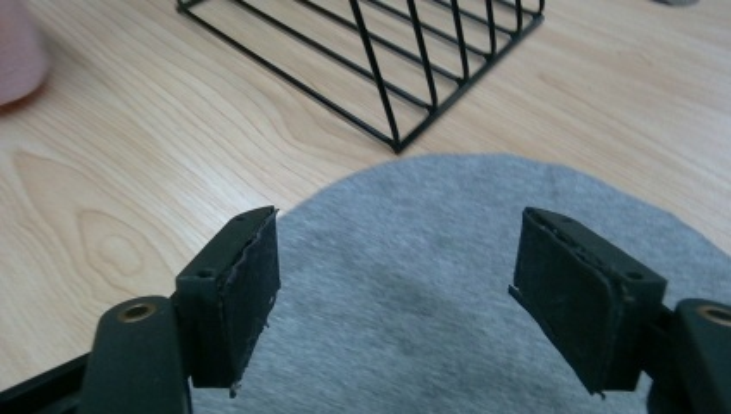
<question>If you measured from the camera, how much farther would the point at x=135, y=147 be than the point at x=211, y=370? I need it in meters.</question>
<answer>0.124 m</answer>
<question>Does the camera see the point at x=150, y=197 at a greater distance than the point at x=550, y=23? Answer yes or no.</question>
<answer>no</answer>
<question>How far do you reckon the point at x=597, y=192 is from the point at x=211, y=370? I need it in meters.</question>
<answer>0.171 m</answer>
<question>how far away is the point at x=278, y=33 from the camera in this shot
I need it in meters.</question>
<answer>0.243 m</answer>
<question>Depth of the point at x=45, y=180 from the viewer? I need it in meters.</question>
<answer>0.178 m</answer>
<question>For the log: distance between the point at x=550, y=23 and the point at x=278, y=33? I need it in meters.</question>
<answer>0.184 m</answer>
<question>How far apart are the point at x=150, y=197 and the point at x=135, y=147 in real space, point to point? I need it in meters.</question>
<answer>0.035 m</answer>
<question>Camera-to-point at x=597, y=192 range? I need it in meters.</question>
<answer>0.169 m</answer>
